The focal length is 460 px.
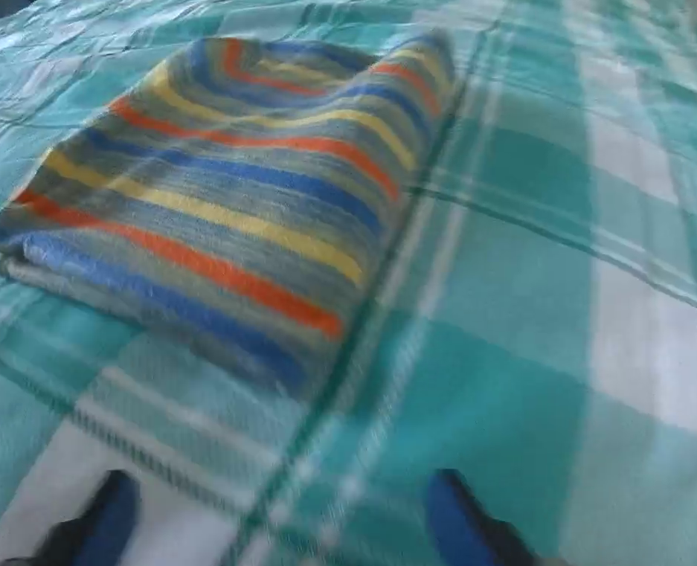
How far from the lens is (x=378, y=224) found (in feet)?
0.64

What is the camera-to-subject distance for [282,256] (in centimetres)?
17.3

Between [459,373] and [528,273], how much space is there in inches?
2.54

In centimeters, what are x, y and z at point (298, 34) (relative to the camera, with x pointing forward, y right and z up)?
(39.6, -3.8, 24.2)

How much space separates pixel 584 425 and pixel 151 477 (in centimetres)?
15.2

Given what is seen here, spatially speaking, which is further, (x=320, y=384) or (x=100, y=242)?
(x=100, y=242)

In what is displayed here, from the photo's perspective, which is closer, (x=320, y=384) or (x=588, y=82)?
(x=320, y=384)

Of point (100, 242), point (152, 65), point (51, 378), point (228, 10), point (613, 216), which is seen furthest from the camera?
point (228, 10)

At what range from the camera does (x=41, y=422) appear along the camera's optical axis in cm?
13.4

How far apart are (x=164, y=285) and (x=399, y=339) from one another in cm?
9.0

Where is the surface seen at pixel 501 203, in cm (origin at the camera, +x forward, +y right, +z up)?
(22.4, 7.9, 4.2)

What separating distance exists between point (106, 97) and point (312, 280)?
10.82 inches

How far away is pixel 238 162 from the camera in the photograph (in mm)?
207

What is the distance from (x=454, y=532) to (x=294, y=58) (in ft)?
1.04

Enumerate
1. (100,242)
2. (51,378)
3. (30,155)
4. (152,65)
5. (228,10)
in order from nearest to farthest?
(51,378), (100,242), (30,155), (152,65), (228,10)

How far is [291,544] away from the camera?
0.376ft

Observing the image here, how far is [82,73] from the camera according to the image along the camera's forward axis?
1.169 feet

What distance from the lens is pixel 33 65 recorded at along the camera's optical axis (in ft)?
1.23

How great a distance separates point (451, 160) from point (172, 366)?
7.14 inches

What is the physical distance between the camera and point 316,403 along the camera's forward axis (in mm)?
146

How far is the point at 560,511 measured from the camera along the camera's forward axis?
0.413ft

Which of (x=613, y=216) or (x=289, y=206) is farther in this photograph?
(x=613, y=216)

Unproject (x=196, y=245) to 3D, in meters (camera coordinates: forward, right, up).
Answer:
(0.179, -0.061, 0.016)
